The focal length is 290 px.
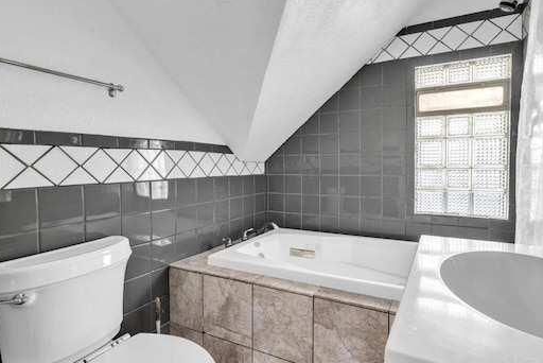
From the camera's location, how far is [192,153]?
2036mm

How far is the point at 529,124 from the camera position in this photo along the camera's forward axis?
1206 millimetres

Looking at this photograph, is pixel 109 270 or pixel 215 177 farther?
pixel 215 177

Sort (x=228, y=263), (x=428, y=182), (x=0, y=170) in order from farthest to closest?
(x=428, y=182)
(x=228, y=263)
(x=0, y=170)

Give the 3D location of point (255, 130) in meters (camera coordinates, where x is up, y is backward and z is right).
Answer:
(0.37, -2.09, -0.11)

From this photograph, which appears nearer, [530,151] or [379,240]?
[530,151]

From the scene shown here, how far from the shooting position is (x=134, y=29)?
1.60 metres

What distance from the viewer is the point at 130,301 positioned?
1.71 m

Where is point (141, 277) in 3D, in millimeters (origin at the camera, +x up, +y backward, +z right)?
(-534, -1752, -721)

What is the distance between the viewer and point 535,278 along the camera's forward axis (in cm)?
88

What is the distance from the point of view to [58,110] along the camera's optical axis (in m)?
1.36

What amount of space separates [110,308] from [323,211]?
1.72 metres

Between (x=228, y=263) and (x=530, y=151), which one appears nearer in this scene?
(x=530, y=151)

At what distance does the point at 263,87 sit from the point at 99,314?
52.6 inches

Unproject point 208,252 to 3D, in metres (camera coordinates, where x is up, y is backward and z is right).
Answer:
(-0.50, -2.16, -0.44)

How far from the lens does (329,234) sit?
255cm

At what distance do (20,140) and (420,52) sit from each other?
2475 millimetres

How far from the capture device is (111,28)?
1.52 metres

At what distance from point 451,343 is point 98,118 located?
5.41ft

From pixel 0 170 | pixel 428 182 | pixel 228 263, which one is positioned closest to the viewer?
pixel 0 170

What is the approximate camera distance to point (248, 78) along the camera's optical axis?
5.37ft

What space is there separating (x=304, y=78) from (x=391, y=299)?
1.39 m

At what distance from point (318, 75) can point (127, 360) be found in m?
1.85
